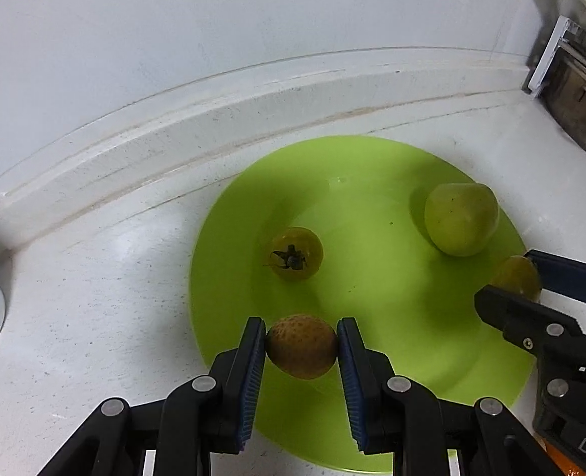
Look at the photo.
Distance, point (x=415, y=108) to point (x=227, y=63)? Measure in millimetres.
Roughly 206 mm.
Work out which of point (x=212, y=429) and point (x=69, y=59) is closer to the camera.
Point (x=212, y=429).
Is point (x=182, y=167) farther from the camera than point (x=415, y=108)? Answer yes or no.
No.
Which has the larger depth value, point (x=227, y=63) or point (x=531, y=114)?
Point (x=531, y=114).
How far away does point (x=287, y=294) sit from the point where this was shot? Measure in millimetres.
Roughly 171 mm.
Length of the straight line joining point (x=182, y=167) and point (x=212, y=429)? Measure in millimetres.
Roughly 208 mm.
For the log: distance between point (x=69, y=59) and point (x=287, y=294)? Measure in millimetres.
Roughly 202 mm.
